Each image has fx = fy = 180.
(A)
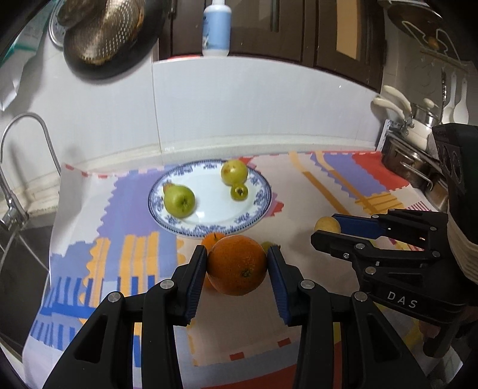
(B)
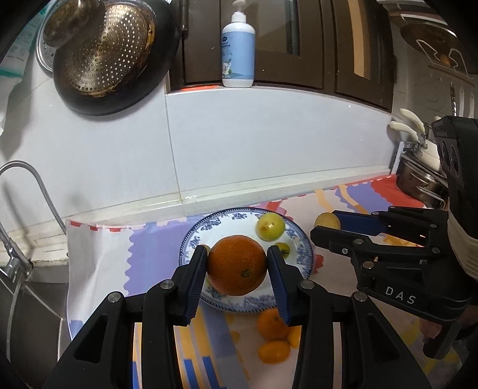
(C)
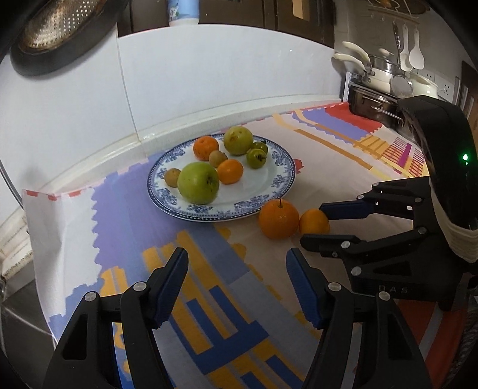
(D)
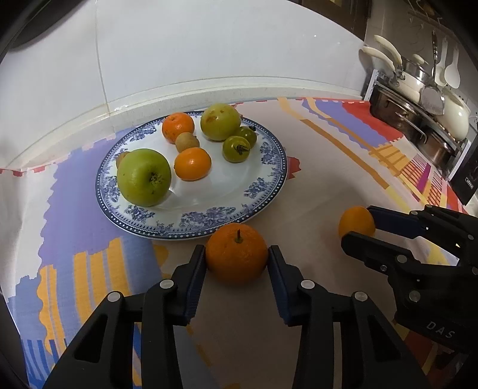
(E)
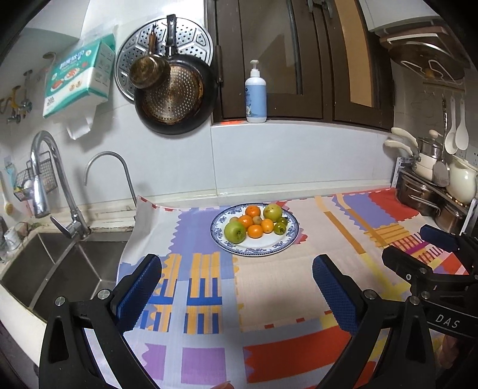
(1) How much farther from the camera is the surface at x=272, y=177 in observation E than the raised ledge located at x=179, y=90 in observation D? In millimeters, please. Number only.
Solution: 299
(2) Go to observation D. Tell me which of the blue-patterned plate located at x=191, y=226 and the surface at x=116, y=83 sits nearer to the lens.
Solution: blue-patterned plate located at x=191, y=226
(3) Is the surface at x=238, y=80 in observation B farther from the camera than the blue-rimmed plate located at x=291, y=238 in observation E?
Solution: no
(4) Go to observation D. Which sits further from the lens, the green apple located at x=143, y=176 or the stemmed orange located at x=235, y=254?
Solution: green apple
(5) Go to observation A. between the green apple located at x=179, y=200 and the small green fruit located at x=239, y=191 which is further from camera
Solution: small green fruit
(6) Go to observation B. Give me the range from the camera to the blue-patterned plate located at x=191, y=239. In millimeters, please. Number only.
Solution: 309
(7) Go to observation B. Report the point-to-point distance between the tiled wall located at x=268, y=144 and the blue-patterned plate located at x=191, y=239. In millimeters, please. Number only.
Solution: 232
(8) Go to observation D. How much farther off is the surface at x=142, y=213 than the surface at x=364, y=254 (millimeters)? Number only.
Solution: 46
